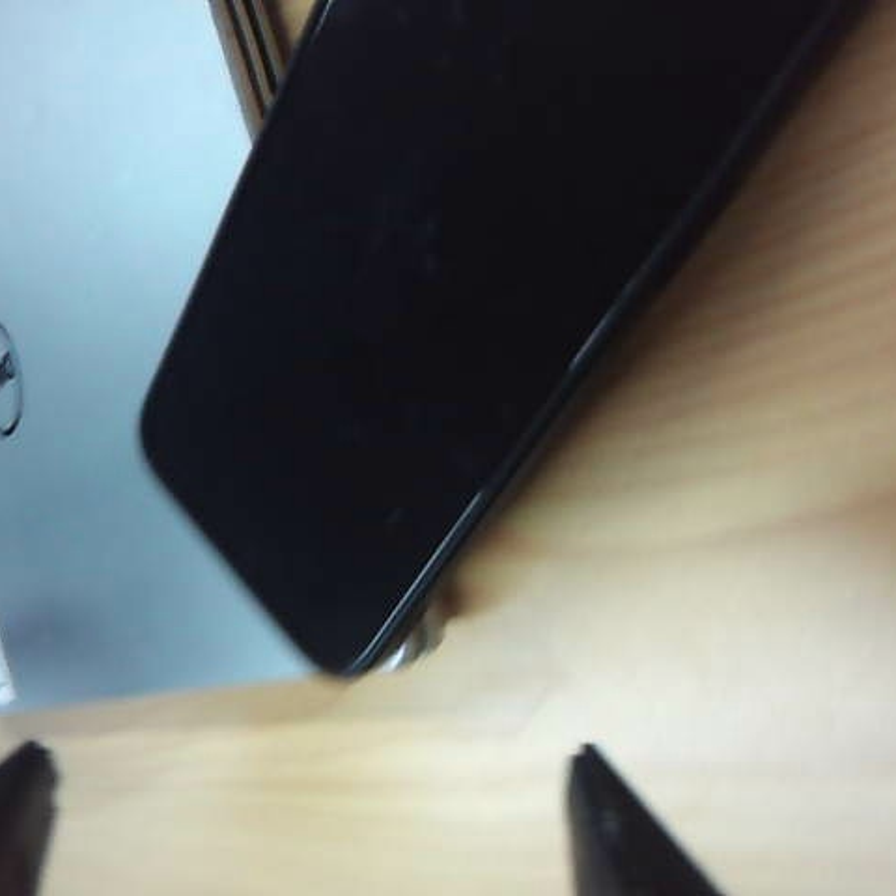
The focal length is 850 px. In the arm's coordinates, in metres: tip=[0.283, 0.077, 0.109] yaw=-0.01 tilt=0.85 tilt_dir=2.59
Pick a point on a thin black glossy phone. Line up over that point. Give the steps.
Thin black glossy phone: pixel (480, 176)
Where the gripper would land: (652, 618)
Gap right in the image ≈ -0.023 m
Gap up in the image ≈ 0.075 m
Image right, in the arm's axes = (cos(yaw), sin(yaw)) = (cos(-0.01), sin(-0.01)) = (1.000, -0.010)
Image up, in the arm's axes = (-sin(yaw), cos(yaw)) = (0.010, 1.000)
Move = gap right × image right + gap up × image up = -0.023 × (1.000, -0.010) + 0.075 × (0.010, 1.000) = (-0.022, 0.075) m
New position = tip + move = (0.283, 0.077) + (-0.022, 0.075) = (0.261, 0.152) m
Length of the move = √((-0.022)² + 0.075²) = 0.078 m
Already lined up (within 0.02 m)? 0.078 ≥ 0.02, so no
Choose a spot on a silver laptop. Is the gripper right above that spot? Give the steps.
Silver laptop: pixel (60, 159)
Where the gripper would land: (652, 618)
Gap right in the image ≈ -0.170 m
Gap up in the image ≈ 0.093 m
Image right, in the arm's axes = (cos(yaw), sin(yaw)) = (cos(-0.01), sin(-0.01)) = (1.000, -0.010)
Image up, in the arm's axes = (-sin(yaw), cos(yaw)) = (0.010, 1.000)
Move = gap right × image right + gap up × image up = -0.170 × (1.000, -0.010) + 0.093 × (0.010, 1.000) = (-0.169, 0.095) m
New position = tip + move = (0.283, 0.077) + (-0.169, 0.095) = (0.114, 0.172) m
Length of the move = √((-0.169)² + 0.095²) = 0.194 m
Lined up (within 0.02 m)? 0.194 ≥ 0.02, so no
